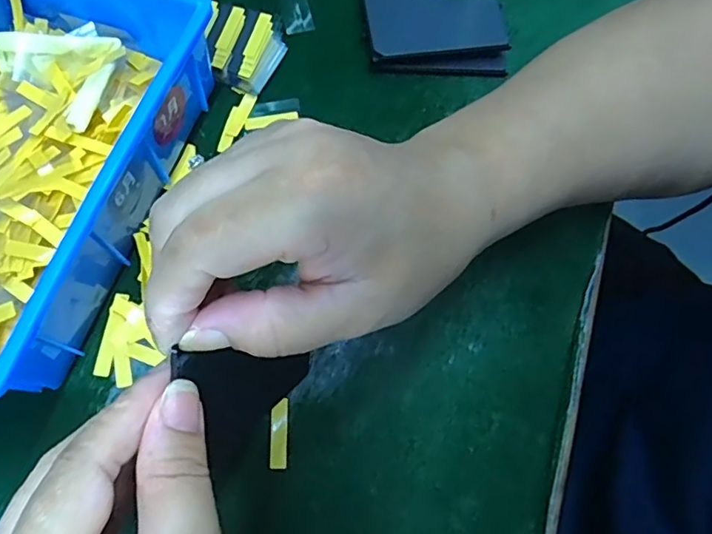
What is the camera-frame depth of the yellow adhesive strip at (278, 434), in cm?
24.6
